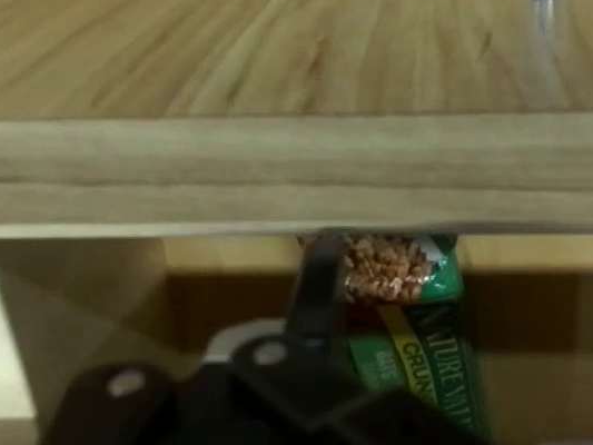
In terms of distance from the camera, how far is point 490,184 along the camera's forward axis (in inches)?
5.17

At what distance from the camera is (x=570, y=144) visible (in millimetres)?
125

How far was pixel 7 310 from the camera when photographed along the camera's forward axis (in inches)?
7.43

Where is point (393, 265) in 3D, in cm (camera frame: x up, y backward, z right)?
(-1.3, -24.7, 3.0)

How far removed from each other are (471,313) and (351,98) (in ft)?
0.501

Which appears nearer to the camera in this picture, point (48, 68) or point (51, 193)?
point (51, 193)

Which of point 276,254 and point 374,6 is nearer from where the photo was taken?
point 374,6

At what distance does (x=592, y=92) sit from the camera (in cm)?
13.1

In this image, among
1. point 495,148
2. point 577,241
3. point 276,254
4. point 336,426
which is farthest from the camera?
point 276,254

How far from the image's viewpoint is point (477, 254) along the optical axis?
0.856 feet

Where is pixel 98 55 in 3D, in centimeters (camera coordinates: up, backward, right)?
(3.5, -17.2, -4.0)

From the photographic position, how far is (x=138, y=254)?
25.9cm

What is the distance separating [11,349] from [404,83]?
0.358ft

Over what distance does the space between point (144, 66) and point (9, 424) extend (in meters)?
0.093

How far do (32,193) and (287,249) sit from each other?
0.135m

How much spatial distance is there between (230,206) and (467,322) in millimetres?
149

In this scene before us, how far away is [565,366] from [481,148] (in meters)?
0.172

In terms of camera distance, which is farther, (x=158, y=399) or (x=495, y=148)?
(x=495, y=148)

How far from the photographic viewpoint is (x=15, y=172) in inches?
5.74

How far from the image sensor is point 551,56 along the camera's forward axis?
0.149m

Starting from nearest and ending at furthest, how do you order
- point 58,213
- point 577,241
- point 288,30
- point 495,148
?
point 495,148 → point 58,213 → point 288,30 → point 577,241

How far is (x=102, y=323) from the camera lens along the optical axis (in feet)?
0.771

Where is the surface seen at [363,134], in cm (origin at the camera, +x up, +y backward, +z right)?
(1.4, -13.2, 1.1)
